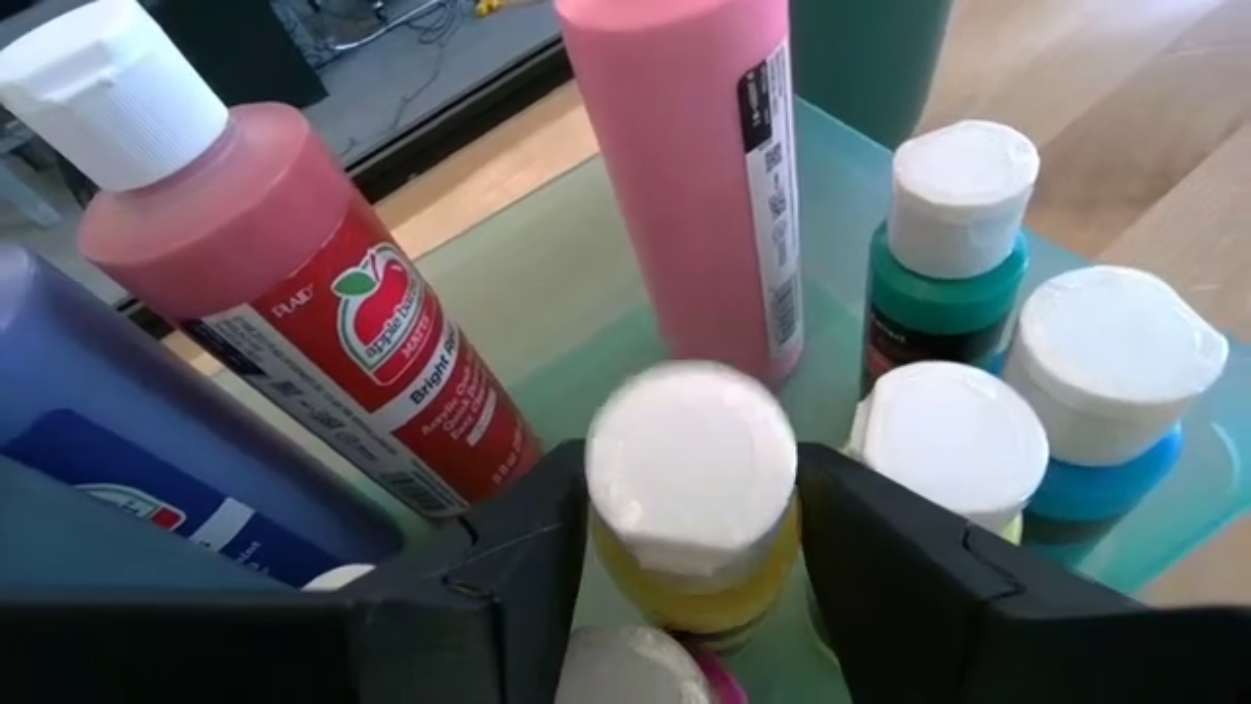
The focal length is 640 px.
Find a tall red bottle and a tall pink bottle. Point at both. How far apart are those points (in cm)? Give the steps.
Tall red bottle: pixel (313, 294), depth: about 13.1 cm
Tall pink bottle: pixel (696, 159), depth: about 14.2 cm
Gap across the image: about 8.6 cm
Depth gap = 14.2 - 13.1 = 1.1 cm
Total distance = sqrt(gap across the image^2 + depth gap^2) = sqrt(8.6^2 + 1.1^2) = 8.7 cm
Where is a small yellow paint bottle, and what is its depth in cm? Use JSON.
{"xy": [696, 497], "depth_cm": 8.9}
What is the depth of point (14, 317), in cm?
11.2
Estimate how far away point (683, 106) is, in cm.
13.1
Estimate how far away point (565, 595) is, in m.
0.088
